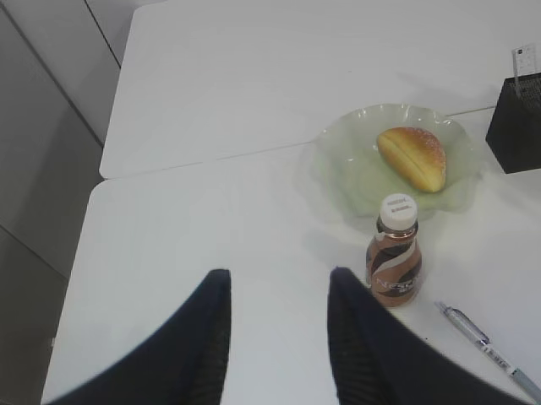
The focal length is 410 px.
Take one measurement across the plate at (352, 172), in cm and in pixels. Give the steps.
Physical size: about 21.1 cm
Edges: (313, 163), (477, 154)
Apparent size = sqrt((477 - 313)^2 + (163 - 154)^2) = 164 px
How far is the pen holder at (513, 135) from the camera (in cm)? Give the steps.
Physical size: about 12.4 cm
Edges: (513, 78), (513, 172)
Apparent size = 172 - 78 = 94 px
Depth = focal length * physical size / apparent size = 410 * 12.4 / 94 = 54.1 cm
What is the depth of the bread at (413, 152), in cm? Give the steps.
Physical size: about 10.2 cm
Edges: (390, 129), (444, 182)
Apparent size = sqrt((444 - 390)^2 + (182 - 129)^2) = 76 px
Depth = focal length * physical size / apparent size = 410 * 10.2 / 76 = 55.0 cm
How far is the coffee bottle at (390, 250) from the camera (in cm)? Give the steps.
Physical size: about 5.1 cm
Edges: (367, 250), (419, 250)
Apparent size = 419 - 367 = 52 px
Depth = focal length * physical size / apparent size = 410 * 5.1 / 52 = 40.2 cm
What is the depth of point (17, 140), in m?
1.092
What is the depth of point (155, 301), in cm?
53.8
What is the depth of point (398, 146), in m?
0.564
